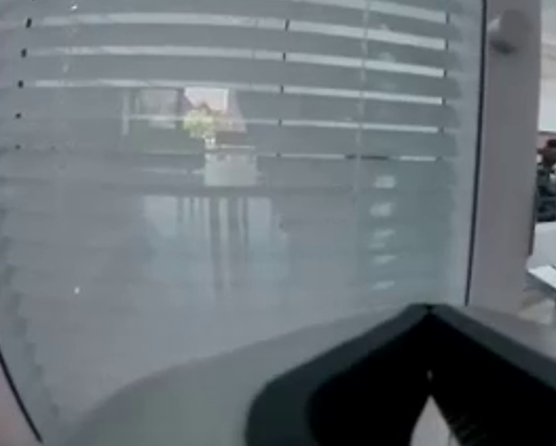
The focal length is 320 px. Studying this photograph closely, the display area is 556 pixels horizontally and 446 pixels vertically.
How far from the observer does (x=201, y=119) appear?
0.648 ft

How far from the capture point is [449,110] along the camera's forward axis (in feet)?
0.591

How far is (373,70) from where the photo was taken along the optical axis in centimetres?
18.0

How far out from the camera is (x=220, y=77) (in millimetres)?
190

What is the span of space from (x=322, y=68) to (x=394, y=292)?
0.526 ft

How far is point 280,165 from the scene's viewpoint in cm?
20.1

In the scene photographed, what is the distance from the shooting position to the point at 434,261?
0.686 ft

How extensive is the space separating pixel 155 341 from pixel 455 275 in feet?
0.717

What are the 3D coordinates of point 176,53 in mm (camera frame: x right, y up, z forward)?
(-68, 98, 188)

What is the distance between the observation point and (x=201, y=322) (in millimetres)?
233

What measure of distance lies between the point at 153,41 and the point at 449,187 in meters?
0.215

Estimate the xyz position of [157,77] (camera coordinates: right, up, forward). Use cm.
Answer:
(-7.9, 8.4, 19.2)

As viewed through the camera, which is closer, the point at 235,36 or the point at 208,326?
the point at 235,36

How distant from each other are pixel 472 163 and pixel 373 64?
0.098 meters

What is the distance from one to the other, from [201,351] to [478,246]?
0.690 ft

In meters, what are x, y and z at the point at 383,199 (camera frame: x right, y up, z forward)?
(0.067, 0.014, 0.201)

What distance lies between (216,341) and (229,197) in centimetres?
10.2

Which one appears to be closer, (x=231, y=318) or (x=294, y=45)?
(x=294, y=45)

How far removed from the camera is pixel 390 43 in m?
0.173

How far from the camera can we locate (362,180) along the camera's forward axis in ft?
0.655
